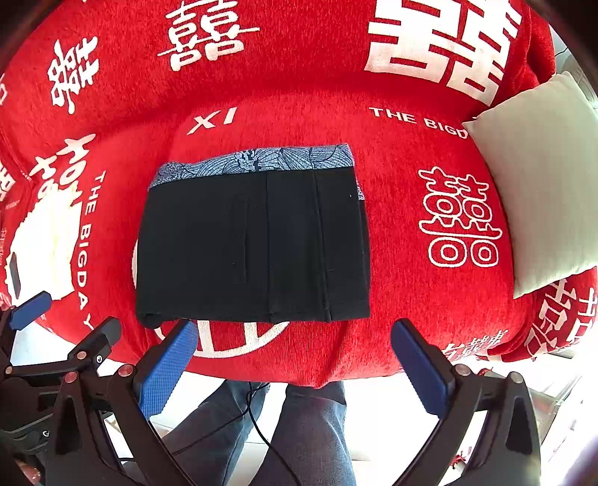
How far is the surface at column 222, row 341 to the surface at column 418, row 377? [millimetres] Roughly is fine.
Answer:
Approximately 237 mm.
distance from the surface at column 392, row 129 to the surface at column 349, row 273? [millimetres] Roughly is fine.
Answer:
Approximately 276 mm.
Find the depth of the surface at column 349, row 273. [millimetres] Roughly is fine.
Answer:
Approximately 161 mm.
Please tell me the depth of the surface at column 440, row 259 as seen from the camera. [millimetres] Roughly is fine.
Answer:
Approximately 254 mm.
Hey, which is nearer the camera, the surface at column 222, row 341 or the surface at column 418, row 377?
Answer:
The surface at column 418, row 377.
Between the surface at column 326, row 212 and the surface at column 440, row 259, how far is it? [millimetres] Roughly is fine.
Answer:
Approximately 189 mm.
